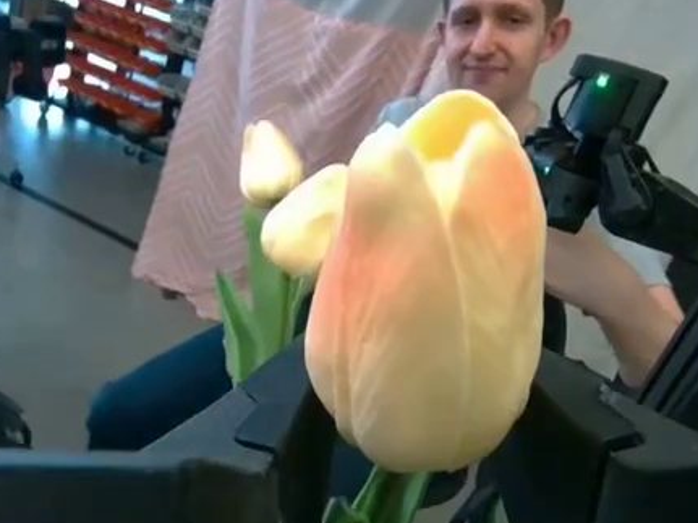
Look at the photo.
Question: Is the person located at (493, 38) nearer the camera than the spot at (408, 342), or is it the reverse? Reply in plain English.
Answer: The spot at (408, 342) is in front.

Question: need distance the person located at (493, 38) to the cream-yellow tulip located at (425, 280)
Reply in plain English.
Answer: Estimated: 0.667 m.

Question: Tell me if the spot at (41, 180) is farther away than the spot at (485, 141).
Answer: yes

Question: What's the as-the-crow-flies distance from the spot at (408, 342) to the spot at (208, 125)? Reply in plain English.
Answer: 2.122 m

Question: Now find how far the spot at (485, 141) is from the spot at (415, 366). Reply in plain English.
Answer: approx 0.032 m

